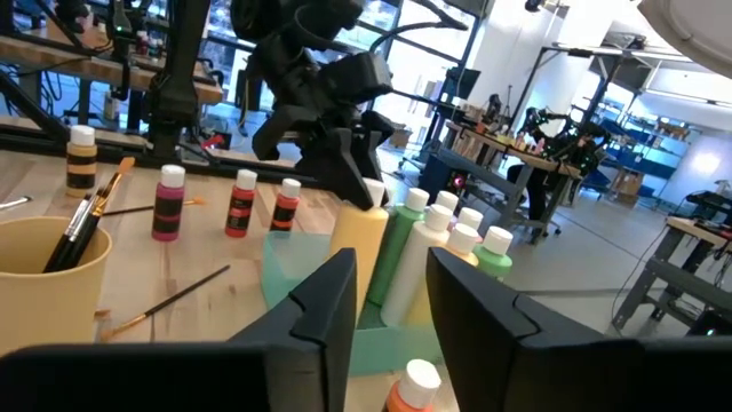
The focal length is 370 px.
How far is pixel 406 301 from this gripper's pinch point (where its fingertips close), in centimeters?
35.2

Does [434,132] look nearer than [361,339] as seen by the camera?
No

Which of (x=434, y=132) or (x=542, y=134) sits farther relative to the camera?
(x=434, y=132)

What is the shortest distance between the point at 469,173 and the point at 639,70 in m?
3.52

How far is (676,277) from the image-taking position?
2325mm

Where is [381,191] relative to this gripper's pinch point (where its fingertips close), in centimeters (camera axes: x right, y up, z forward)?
(0.6, 2.8, 24.8)

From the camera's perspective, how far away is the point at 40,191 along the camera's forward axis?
0.51m

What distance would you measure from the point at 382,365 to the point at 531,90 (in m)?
5.15

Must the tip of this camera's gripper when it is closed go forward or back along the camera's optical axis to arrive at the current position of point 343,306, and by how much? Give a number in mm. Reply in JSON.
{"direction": "back", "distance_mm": 34}

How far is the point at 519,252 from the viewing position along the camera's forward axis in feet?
10.82

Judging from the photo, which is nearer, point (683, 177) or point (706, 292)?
point (706, 292)

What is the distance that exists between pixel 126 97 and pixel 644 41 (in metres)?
5.13

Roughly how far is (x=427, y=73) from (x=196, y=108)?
15.846 ft

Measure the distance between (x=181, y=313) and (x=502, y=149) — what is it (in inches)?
128.46

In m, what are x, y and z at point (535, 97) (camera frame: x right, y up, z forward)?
(2.214, 1.339, 4.757)

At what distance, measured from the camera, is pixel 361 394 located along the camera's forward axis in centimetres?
36.2

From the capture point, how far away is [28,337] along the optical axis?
0.856ft

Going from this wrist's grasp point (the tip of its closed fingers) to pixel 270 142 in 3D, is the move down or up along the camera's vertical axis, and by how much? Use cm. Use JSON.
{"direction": "up", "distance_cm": 6.7}

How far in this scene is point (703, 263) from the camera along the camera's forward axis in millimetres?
2685

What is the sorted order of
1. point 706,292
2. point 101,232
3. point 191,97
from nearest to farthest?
point 101,232 < point 191,97 < point 706,292

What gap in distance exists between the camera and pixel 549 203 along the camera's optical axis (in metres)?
3.45

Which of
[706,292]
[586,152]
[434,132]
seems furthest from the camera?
[434,132]

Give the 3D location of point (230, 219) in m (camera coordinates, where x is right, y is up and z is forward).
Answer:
(-0.196, -0.025, 0.546)

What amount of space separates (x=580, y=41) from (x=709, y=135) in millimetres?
2252

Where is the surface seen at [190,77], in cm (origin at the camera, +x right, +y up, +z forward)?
(-30.4, 21.9, 64.8)

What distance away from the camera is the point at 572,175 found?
332.1 centimetres

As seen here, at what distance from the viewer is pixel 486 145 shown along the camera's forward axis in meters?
3.61
